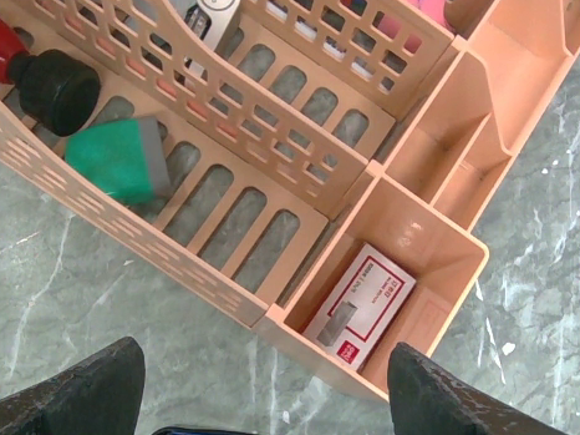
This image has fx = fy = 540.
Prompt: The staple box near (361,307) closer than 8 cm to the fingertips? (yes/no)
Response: no

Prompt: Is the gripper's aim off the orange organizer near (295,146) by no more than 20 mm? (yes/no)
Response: no

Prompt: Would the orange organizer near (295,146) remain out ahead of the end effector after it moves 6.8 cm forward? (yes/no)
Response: yes

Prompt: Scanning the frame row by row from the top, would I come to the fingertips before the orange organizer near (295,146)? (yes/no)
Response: no

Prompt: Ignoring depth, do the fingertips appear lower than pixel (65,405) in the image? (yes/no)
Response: no

